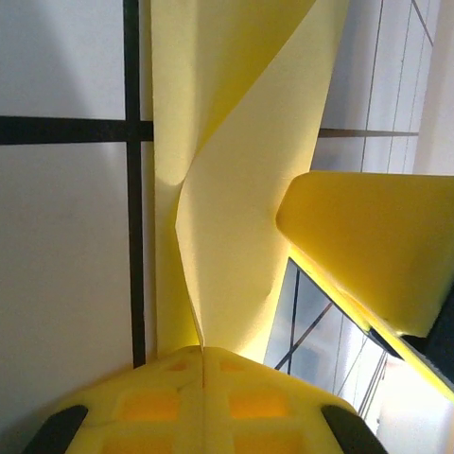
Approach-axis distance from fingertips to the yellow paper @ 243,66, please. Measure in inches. About 1.4 in along the axis.
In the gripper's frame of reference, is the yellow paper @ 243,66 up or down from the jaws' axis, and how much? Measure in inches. Go 2.6 in up.
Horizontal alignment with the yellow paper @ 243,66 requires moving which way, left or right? Right.
